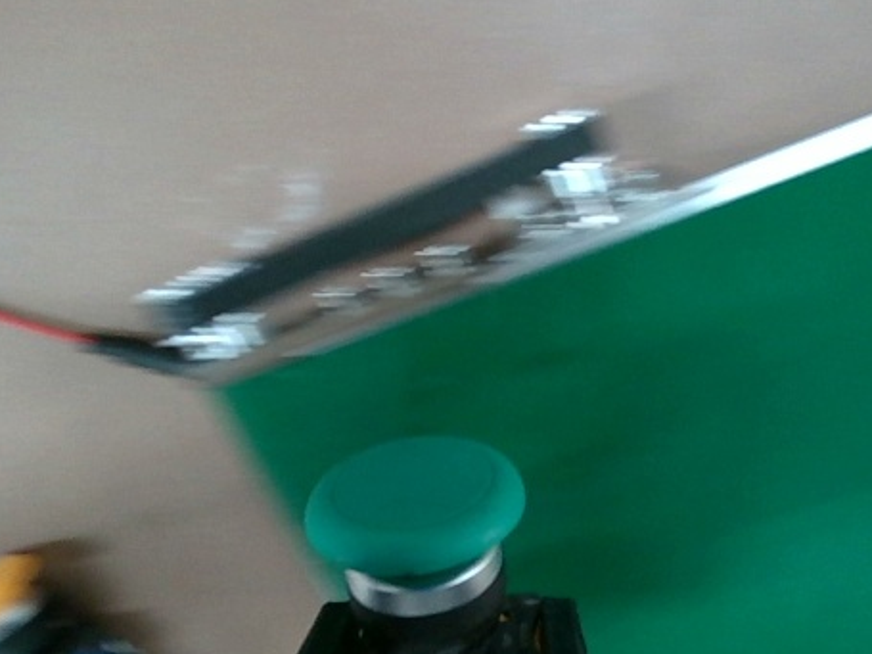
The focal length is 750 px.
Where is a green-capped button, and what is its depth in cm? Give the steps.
Pixel: (411, 507)
Endpoints: (306, 534), (520, 480)
Size in pixels = √((520 - 306)² + (534 - 480)²) = 221 px
True size ≈ 3.9 cm
Distance = focal length × true size / size in pixels = 750 × 3.9 / 221 = 13.2 cm
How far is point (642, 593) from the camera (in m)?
0.20
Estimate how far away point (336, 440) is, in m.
0.19
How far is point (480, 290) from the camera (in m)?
0.18
